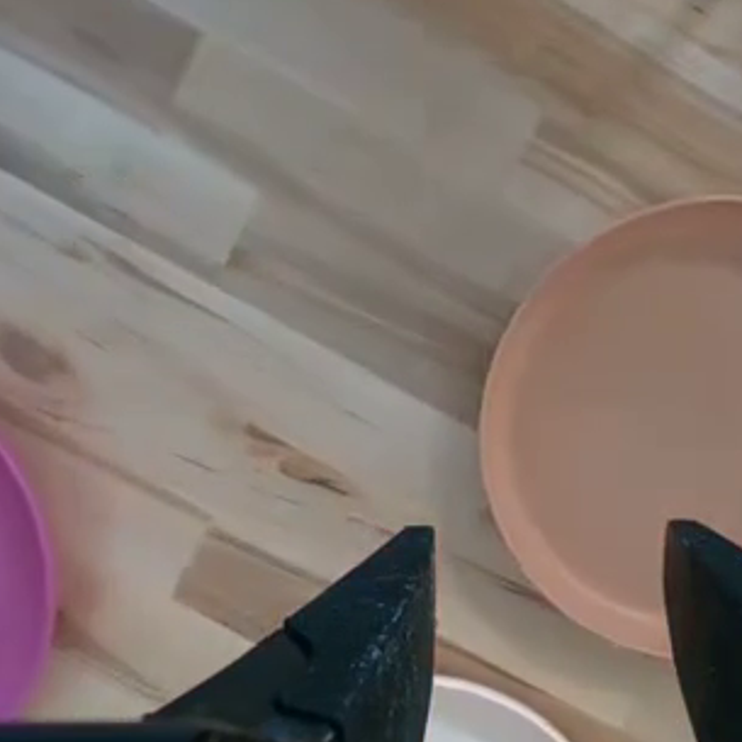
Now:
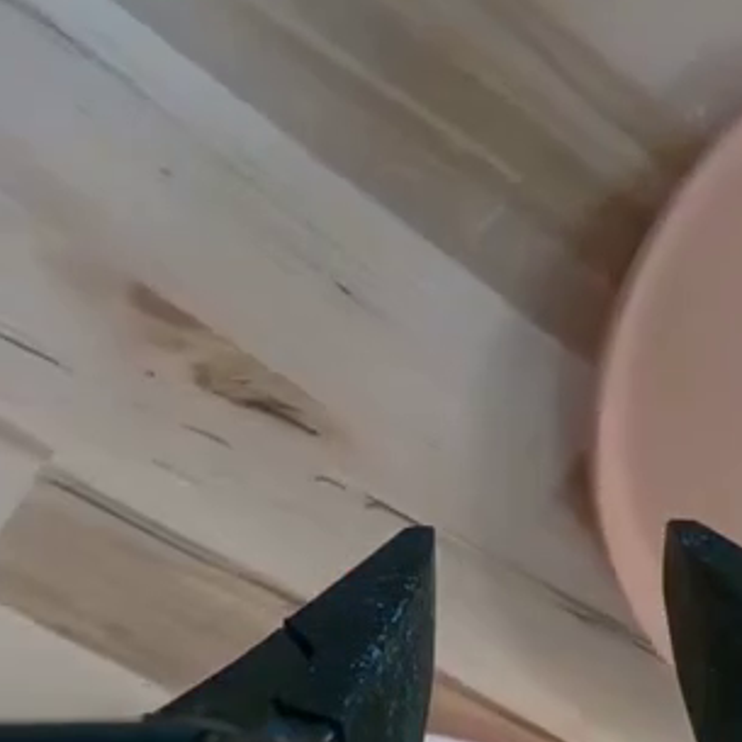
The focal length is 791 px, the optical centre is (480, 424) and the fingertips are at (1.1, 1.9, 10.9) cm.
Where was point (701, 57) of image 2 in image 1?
[514, 269]
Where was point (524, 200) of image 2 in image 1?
[442, 357]
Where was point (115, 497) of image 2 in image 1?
[247, 541]
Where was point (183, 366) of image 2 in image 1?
[274, 464]
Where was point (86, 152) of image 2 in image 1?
[223, 364]
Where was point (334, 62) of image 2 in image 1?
[337, 306]
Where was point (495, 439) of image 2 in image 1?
[442, 486]
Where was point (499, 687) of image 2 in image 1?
[473, 641]
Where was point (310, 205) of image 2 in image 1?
[330, 374]
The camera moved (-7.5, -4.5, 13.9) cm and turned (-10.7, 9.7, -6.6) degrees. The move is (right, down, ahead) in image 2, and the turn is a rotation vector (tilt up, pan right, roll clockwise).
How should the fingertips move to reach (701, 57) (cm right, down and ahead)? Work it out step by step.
Match in image 1: (514, 269)
Lens distortion: small
Without the rotation = (514, 269) rotated by (10.7, -9.7, 6.6) degrees = (405, 104)
Shift in x = 405 - 701 = -296 px
Pixels from centre = 405 - 480 = -75 px
Depth = (focal length * move right - pixels from centre * move ahead) / shift = (791 * (-7.5) - (-75) * 13.9) / (-296) = (-5932.5 - (-1042.5)) / (-296) = -4890 / (-296) = 16.5 cm
Right of the camera = (x - centre x) * depth / focal length = (701 - 480) * 16.5 / 791 = 4.6 cm
Down from the camera = (y - centre y) * depth / focal length = (57 - 424) * 16.5 / 791 = -7.7 cm
Offset = (right, down, depth) - fingertips = (4.6, -7.7, 16.5) - (1.1, 1.9, 10.9) = (3.5, -9.6, 5.6) cm
Is that point where the fingertips would close? no
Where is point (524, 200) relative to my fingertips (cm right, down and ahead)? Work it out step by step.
Match in image 1: (442, 357)
Lens distortion: small
Without the rotation = (442, 357) rotated by (10.7, -9.7, 6.6) degrees = (319, 188)
Shift in x = 319 - 524 = -205 px
Pixels from centre = 319 - 480 = -161 px
Depth = (focal length * move right - pixels from centre * move ahead) / shift = (791 * (-7.5) - (-161) * 13.9) / (-205) = (-5932.5 - (-2237.9)) / (-205) = -3694.6 / (-205) = 18.0 cm
Right of the camera = (x - centre x) * depth / focal length = (524 - 480) * 18.0 / 791 = 1.0 cm
Down from the camera = (y - centre y) * depth / focal length = (200 - 424) * 18.0 / 791 = -5.1 cm
Offset = (right, down, depth) - fingertips = (1.0, -5.1, 18.0) - (1.1, 1.9, 10.9) = (-0.1, -7.0, 7.1) cm
Is that point where the fingertips would close? no
